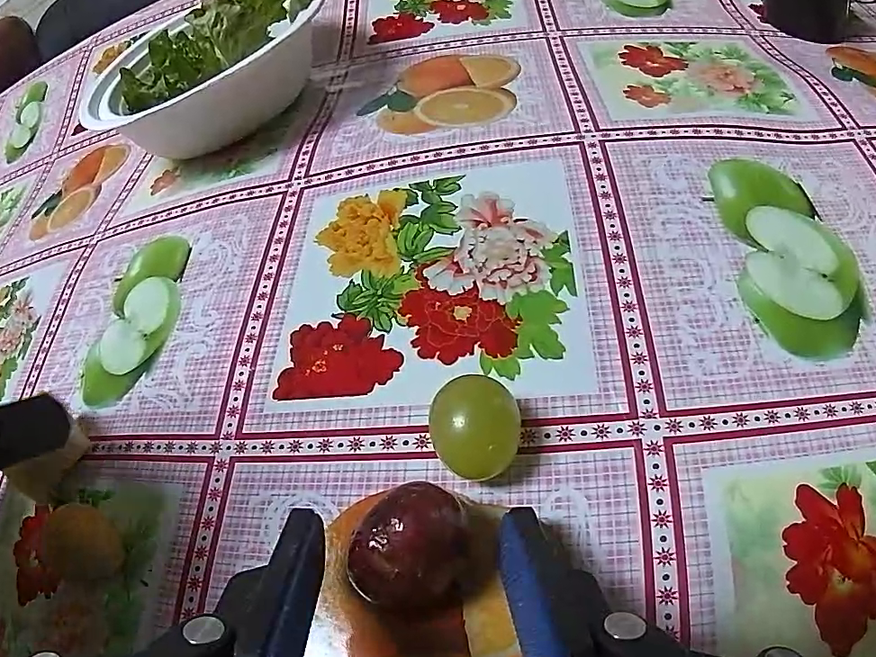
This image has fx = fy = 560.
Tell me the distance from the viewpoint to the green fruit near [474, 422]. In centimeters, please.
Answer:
That's 12.7 centimeters.
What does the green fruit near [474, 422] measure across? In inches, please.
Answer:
About 0.8 inches across.
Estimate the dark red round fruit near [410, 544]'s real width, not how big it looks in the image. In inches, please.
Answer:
The dark red round fruit near [410, 544]: about 0.9 inches.
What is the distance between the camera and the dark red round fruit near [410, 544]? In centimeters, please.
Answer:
Approximately 10.9 centimeters.
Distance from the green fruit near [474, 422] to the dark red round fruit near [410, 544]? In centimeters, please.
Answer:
My estimate is 3.3 centimeters.
